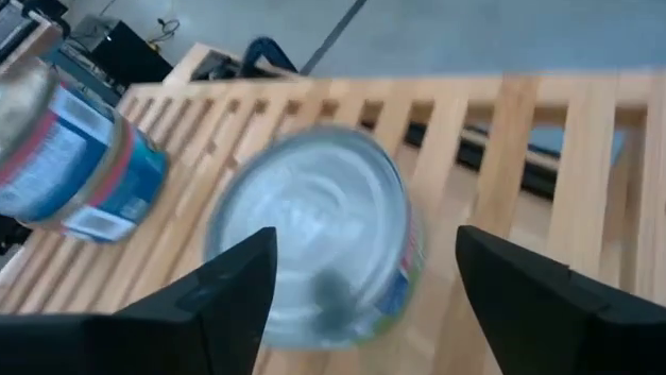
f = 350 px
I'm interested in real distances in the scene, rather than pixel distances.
The distance of point (513, 46) from point (86, 245) is about 155.0 cm.
The vector from point (487, 282) to point (575, 278) has a length of 2.2 cm.
The camera's distance to point (56, 261) is greater than its distance to point (575, 278) by 18.4 cm.
The real-world distance between point (56, 261) and point (432, 45) is approximately 159.8 cm.
